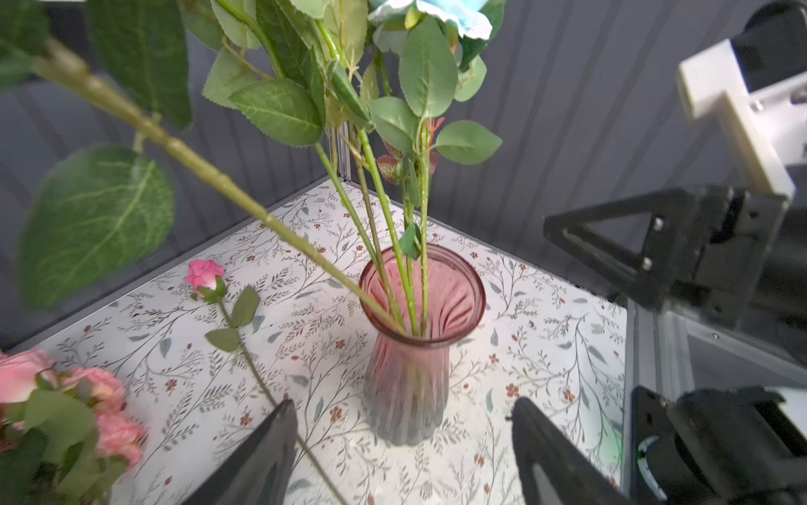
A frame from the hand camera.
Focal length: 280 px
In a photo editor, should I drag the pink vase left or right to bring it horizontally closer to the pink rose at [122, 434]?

left

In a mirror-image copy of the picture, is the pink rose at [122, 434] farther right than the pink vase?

yes

